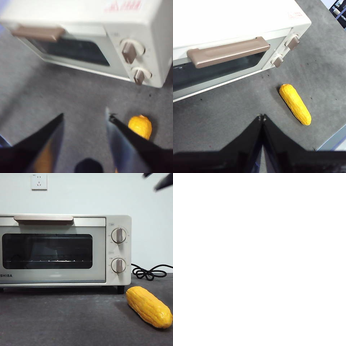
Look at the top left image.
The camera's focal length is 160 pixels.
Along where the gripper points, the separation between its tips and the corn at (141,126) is 13.8 cm.
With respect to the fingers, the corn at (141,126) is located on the right.
